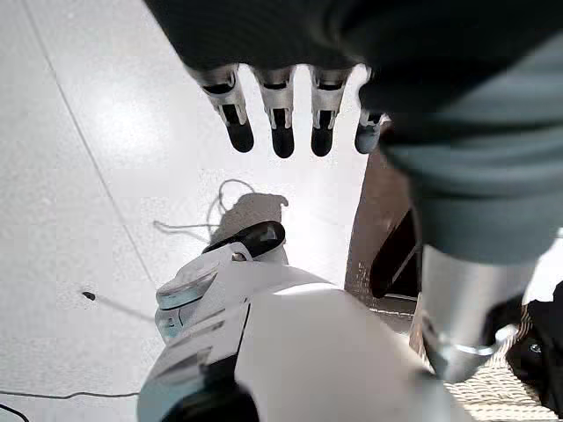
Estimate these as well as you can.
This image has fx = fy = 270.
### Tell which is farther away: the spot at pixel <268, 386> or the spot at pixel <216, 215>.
The spot at pixel <216, 215>

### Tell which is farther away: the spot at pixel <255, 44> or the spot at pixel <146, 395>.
The spot at pixel <146, 395>

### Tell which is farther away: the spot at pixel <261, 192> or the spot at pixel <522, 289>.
The spot at pixel <261, 192>

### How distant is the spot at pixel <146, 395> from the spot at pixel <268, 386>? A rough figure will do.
48 millimeters

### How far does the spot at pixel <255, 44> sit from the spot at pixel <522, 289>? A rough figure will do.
103 millimeters

